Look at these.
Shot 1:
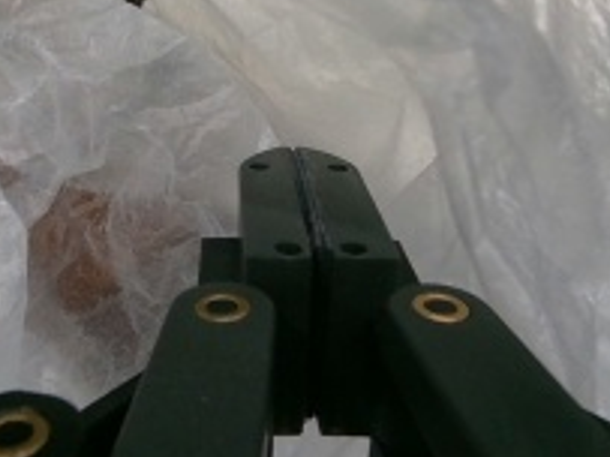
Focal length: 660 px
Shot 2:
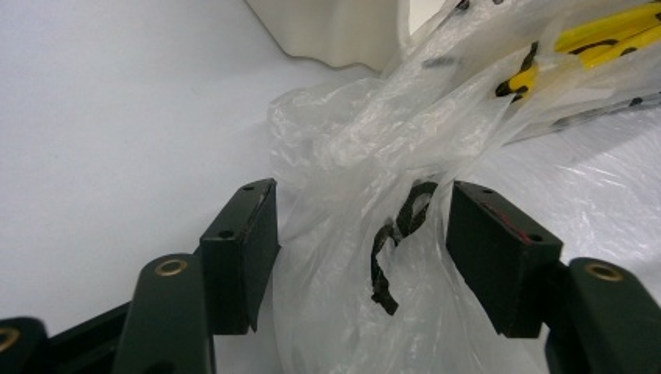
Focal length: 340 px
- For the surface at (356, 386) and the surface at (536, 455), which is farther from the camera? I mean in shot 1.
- The surface at (356, 386), by depth.
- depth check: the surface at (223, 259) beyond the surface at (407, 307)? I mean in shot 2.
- nope
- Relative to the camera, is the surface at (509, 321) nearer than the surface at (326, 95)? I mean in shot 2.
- yep
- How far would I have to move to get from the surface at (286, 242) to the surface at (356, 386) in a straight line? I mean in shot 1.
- About 0.020 metres apart.
